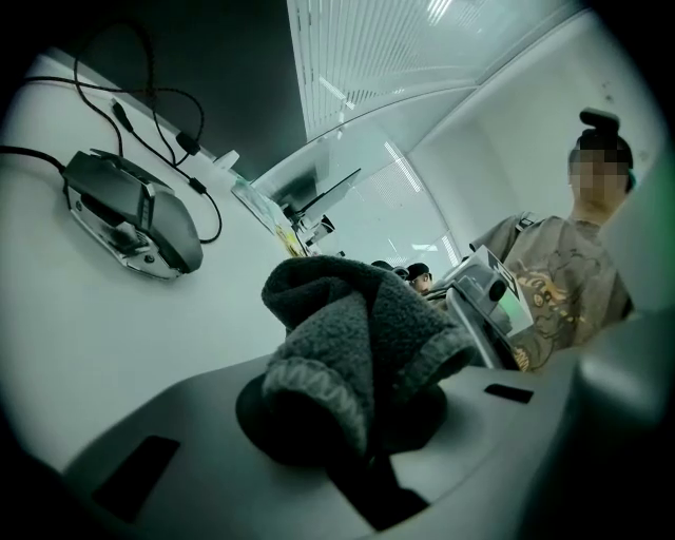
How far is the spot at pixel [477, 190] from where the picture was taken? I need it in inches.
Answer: It's roughly 49.3 inches from the lens.
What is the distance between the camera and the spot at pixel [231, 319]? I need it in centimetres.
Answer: It's about 12.2 centimetres away.
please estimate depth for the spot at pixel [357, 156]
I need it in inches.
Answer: Around 36.8 inches.
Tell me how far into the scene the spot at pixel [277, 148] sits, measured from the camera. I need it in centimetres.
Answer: The spot at pixel [277, 148] sits about 39.2 centimetres away.
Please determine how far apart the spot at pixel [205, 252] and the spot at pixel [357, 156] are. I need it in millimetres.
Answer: Around 1114 millimetres, point to point.
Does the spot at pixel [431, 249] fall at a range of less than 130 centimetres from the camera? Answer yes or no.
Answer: no
